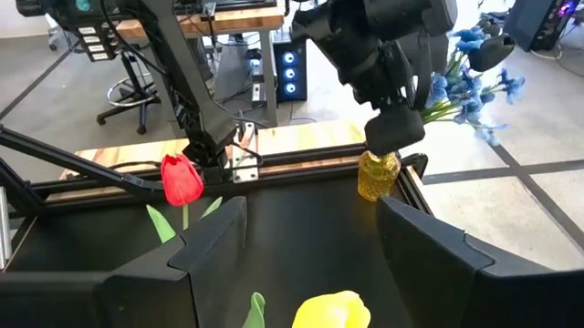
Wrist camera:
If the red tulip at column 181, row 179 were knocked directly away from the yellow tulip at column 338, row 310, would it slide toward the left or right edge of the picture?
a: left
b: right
a
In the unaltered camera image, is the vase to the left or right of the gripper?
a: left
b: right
b
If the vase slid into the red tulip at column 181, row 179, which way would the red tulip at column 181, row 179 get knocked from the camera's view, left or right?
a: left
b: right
a
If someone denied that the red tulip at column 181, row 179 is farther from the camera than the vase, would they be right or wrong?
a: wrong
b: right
b
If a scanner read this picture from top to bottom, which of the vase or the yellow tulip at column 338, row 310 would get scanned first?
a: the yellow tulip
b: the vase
b
